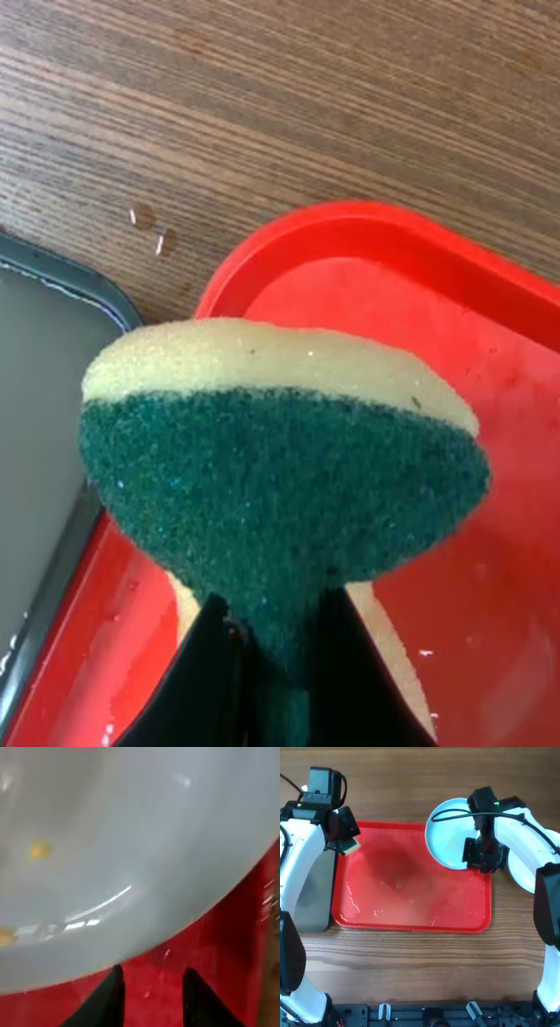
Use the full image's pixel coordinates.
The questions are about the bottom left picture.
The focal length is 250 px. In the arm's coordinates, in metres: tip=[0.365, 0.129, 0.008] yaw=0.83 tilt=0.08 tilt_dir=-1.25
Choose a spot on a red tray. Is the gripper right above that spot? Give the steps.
Red tray: at (218, 973)
Going straight down, the gripper lands at: (155, 940)
Gap right in the image ≈ 0.030 m
Gap up in the image ≈ -0.017 m
Image right, in the arm's axes = (cos(yaw), sin(yaw)) = (cos(0.83), sin(0.83)) = (0.675, 0.738)
Image up, in the arm's axes = (-sin(yaw), cos(yaw)) = (-0.738, 0.675)
Move = gap right × image right + gap up × image up = 0.030 × (0.675, 0.738) + (-0.017) × (-0.738, 0.675) = (0.033, 0.011) m
New position = tip + move = (0.365, 0.129) + (0.033, 0.011) = (0.398, 0.140) m
Distance to move = √(0.033² + 0.011²) = 0.035 m
Lined up (within 0.02 m)? 0.035 ≥ 0.02, so no
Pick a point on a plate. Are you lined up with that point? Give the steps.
Plate: at (102, 840)
Going straight down, the gripper lands at: (155, 940)
Gap right in the image ≈ -0.020 m
Gap up in the image ≈ 0.045 m
Image right, in the arm's axes = (cos(yaw), sin(yaw)) = (cos(0.83), sin(0.83)) = (0.675, 0.738)
Image up, in the arm's axes = (-sin(yaw), cos(yaw)) = (-0.738, 0.675)
Move = gap right × image right + gap up × image up = -0.020 × (0.675, 0.738) + 0.045 × (-0.738, 0.675) = (-0.047, 0.016) m
New position = tip + move = (0.365, 0.129) + (-0.047, 0.016) = (0.318, 0.145) m
Distance to move = √((-0.047)² + 0.016²) = 0.050 m
Lined up (within 0.02 m)? 0.050 ≥ 0.02, so no
